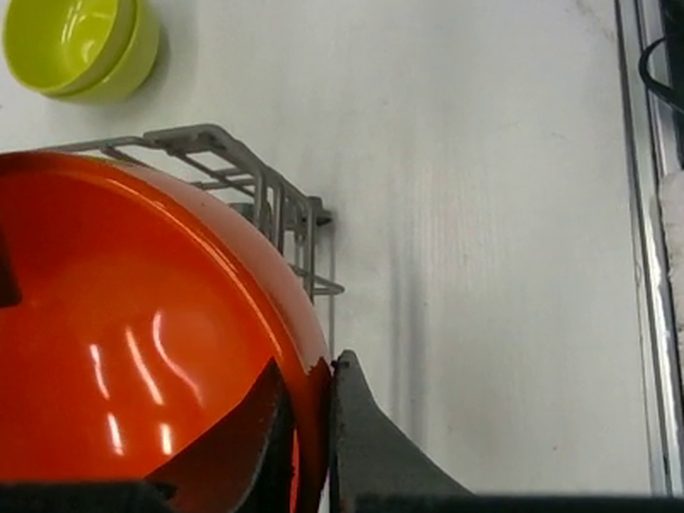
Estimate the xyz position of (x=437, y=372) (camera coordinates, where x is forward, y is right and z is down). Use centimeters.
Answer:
(40.6, 5.9, 7.1)

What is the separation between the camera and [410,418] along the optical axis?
0.407m

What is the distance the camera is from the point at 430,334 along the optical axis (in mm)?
412

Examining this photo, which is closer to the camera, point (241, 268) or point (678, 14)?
point (241, 268)

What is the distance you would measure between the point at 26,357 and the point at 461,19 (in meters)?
0.366

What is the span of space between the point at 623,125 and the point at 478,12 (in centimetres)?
12.2

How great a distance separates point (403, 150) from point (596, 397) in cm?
19.5

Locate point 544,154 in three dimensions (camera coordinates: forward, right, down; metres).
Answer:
(0.407, 0.124, -0.062)

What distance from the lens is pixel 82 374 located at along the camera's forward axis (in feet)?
0.576

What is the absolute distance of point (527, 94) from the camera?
0.418 meters

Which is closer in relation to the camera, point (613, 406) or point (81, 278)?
point (81, 278)

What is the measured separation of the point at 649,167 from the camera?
38.2 centimetres

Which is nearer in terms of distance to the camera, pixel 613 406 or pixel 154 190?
pixel 154 190

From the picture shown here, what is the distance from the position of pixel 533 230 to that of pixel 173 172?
27.2cm

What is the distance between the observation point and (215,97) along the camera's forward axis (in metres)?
0.507

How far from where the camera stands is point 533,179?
407 millimetres

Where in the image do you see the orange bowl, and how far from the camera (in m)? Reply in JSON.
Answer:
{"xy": [82, 328], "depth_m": 0.174}

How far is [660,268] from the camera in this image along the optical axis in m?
0.368
